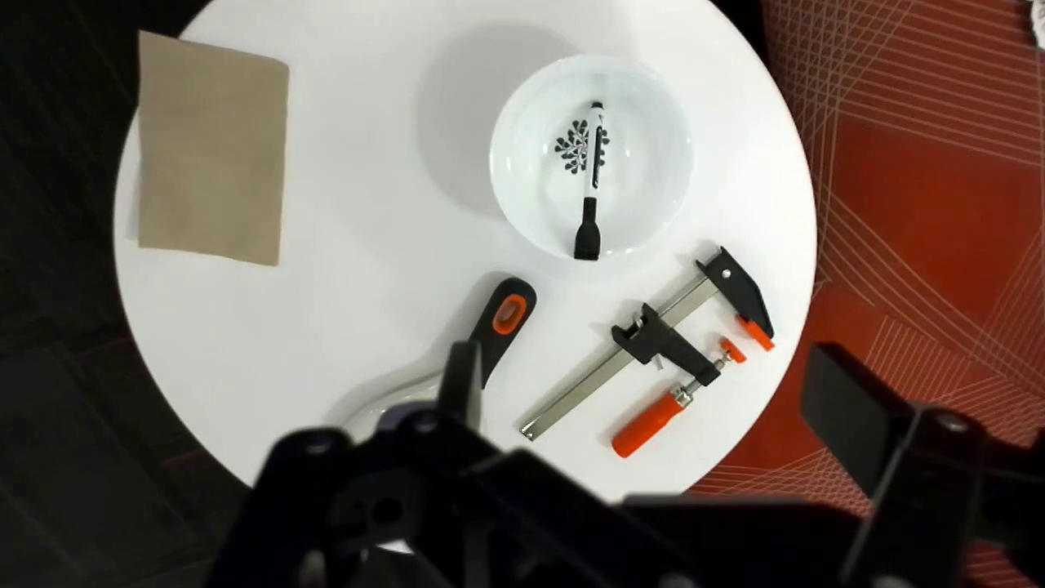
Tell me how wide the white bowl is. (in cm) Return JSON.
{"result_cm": 15}
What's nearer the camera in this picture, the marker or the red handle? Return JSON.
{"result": "marker"}
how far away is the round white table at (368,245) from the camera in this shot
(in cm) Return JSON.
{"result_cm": 50}
